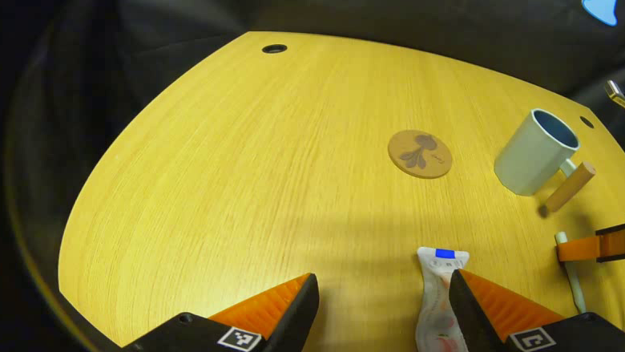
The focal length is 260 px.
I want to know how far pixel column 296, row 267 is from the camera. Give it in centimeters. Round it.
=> 21 centimeters
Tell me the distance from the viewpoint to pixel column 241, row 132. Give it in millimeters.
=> 312 millimeters
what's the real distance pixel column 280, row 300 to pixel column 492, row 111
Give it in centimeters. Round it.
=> 47 centimeters
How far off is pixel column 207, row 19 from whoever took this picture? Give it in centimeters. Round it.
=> 49 centimeters
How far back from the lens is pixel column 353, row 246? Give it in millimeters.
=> 217 millimeters
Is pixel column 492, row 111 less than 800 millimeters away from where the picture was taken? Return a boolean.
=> True
